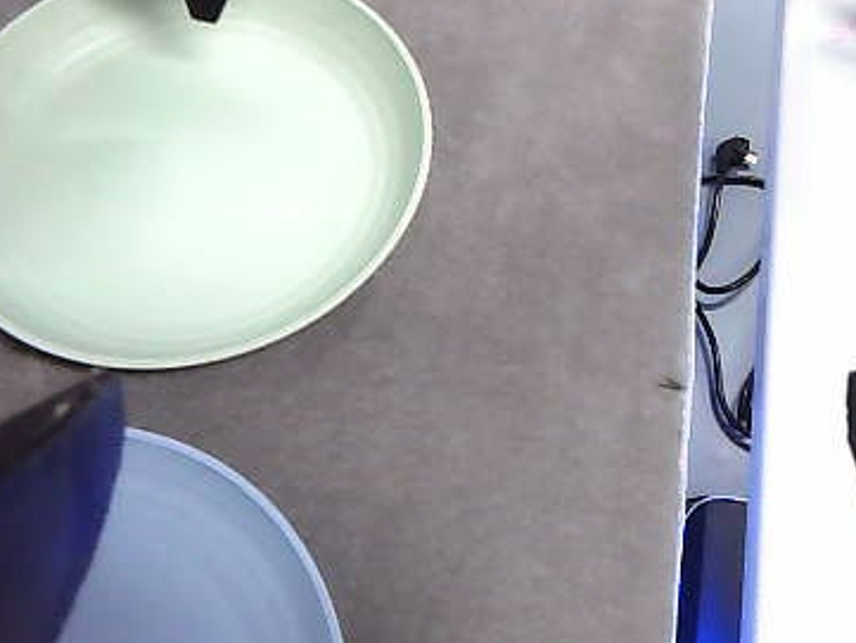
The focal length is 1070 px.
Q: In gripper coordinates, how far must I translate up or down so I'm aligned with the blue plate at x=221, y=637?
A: Down 191 mm
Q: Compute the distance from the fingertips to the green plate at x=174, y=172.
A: About 349 mm
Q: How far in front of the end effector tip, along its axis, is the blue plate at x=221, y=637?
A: About 165 mm
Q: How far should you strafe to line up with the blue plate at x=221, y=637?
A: Left 87 mm
